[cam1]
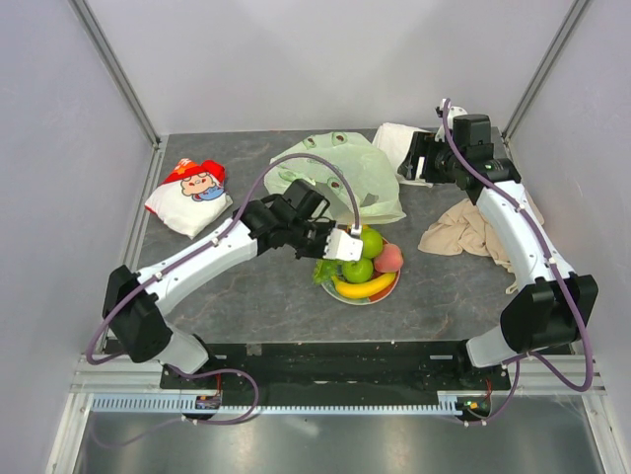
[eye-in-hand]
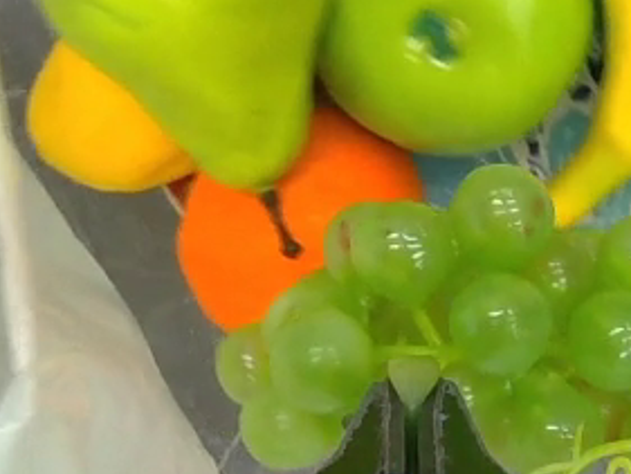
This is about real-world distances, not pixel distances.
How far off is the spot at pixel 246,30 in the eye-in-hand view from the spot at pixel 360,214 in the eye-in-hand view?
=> 5.9 centimetres.
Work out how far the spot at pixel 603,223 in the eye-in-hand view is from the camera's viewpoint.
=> 26.4 centimetres.
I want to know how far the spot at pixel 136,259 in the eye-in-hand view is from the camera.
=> 37.2 centimetres.
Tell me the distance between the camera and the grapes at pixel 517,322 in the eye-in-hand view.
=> 15.2 centimetres.
